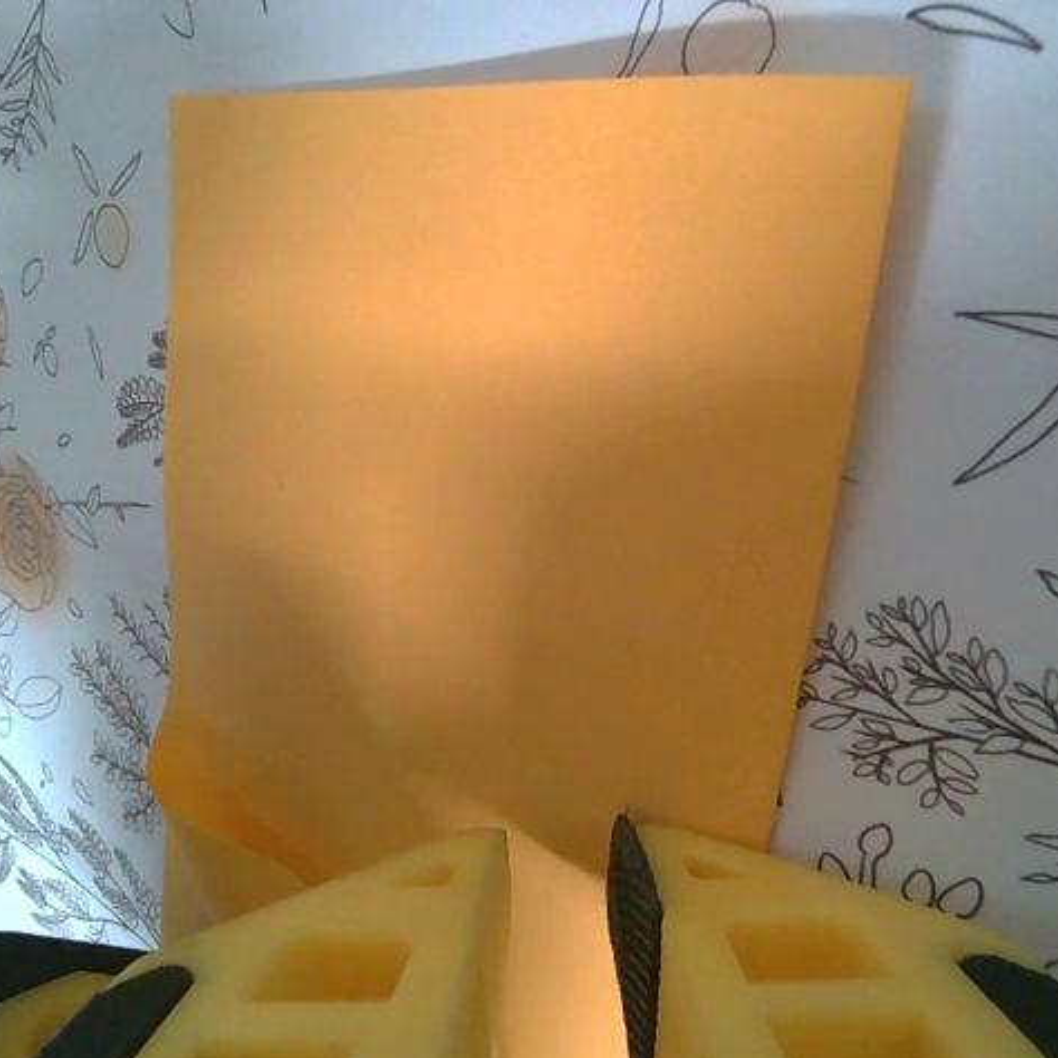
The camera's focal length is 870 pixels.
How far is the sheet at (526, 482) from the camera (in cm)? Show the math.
Real size ≈ 8.0 cm
Edges: (515, 829), (540, 84)
Size in the image = √((540 - 515)² + (829 - 84)²) = 745 px
Distance = focal length · real size / size in the image = 870 · 8.0 / 745 = 9.3 cm
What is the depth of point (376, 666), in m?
0.109
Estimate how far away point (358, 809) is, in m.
0.116
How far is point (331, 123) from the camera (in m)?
0.099
